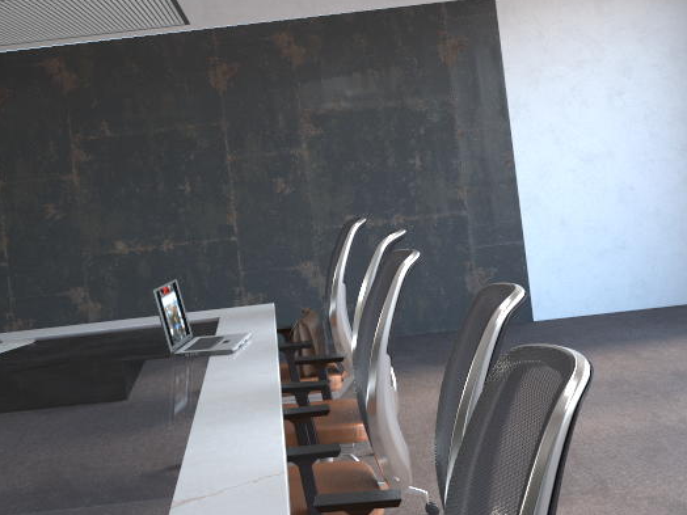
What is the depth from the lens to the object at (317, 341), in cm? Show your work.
Opposite edges: (309, 307), (307, 373)
Actual size across the line of sight ~ 31.6 cm
Size in the image = sqrt((309 - 307)**2 + (373 - 307)**2) = 66 px
Focal length ~ 1160 px
Depth = focal length * actual size / size in the image = 1160 * 31.6 / 66 = 555.4 cm
